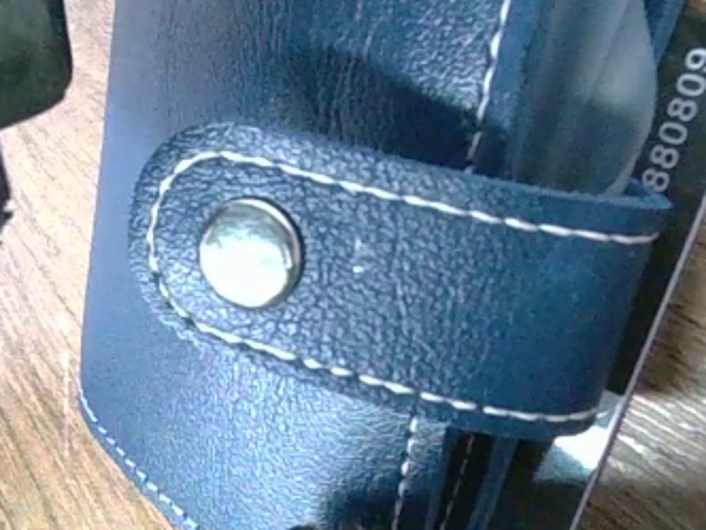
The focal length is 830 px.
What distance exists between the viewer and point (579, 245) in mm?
67

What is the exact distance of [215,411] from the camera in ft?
0.331

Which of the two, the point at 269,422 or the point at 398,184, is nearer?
the point at 398,184

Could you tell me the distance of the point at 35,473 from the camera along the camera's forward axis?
0.212 meters

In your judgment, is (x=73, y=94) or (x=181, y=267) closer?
(x=181, y=267)

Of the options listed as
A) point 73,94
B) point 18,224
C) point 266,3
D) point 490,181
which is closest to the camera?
point 490,181

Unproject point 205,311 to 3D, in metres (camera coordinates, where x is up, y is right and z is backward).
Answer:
(-0.004, -0.014, -0.077)

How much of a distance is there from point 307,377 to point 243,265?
0.012 metres

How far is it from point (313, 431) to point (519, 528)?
25 millimetres

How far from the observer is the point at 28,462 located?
0.214 meters

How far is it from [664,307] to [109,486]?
134 mm

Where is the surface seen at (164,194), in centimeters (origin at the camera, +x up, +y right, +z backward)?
(0.6, -1.7, -7.5)

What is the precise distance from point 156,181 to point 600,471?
0.052 meters

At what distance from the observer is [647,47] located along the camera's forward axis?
0.237 ft

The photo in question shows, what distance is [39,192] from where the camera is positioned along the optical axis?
0.205m

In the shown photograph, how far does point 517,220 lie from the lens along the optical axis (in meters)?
0.066

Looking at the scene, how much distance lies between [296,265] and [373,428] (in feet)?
0.073

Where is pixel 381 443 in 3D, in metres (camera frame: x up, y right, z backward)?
(-0.018, 0.003, -0.084)

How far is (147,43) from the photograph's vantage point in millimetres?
108

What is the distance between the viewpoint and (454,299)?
0.069m

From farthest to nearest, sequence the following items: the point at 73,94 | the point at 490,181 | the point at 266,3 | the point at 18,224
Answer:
the point at 18,224 > the point at 73,94 > the point at 266,3 > the point at 490,181

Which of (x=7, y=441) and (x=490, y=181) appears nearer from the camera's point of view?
(x=490, y=181)
